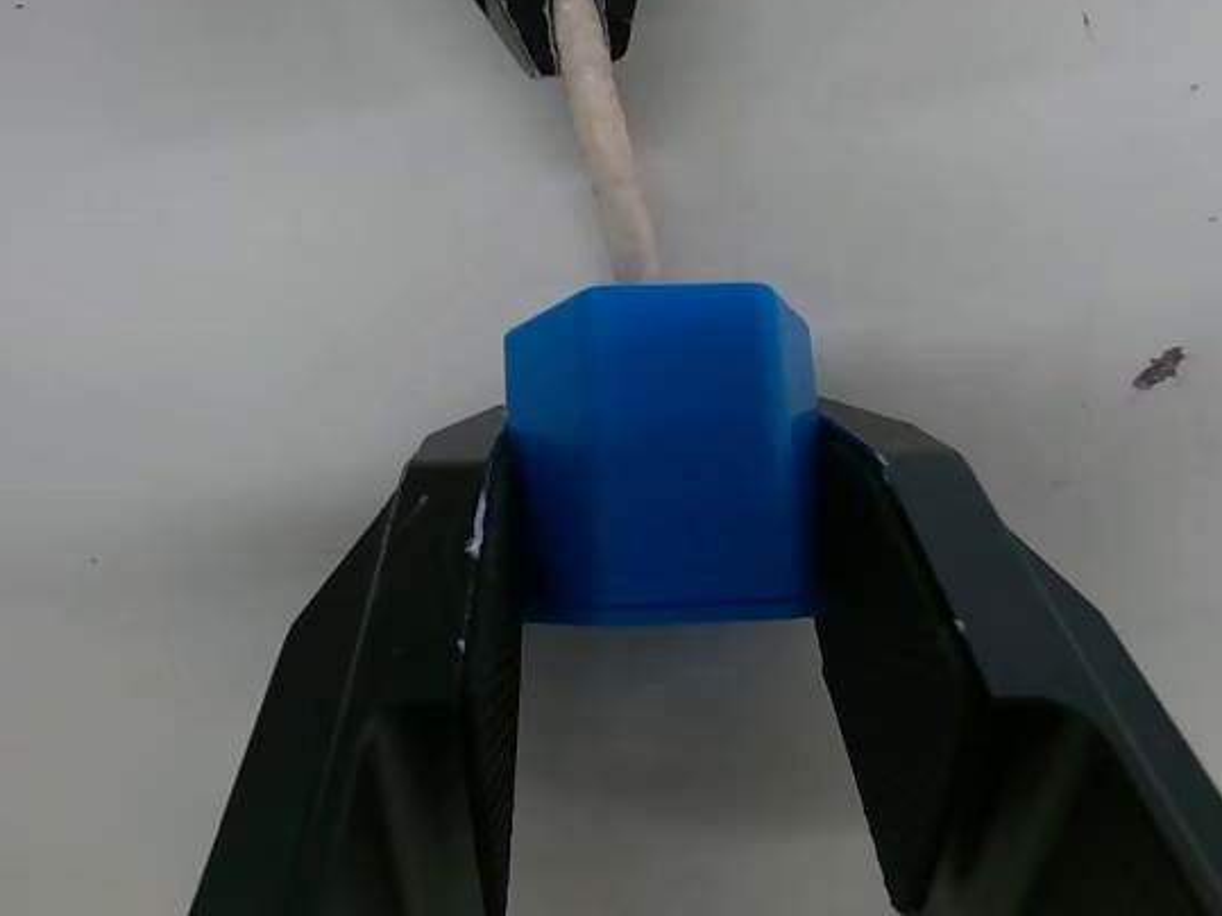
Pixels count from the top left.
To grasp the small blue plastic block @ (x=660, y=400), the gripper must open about 2.7 cm.
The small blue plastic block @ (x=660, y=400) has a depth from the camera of 7.7 cm.
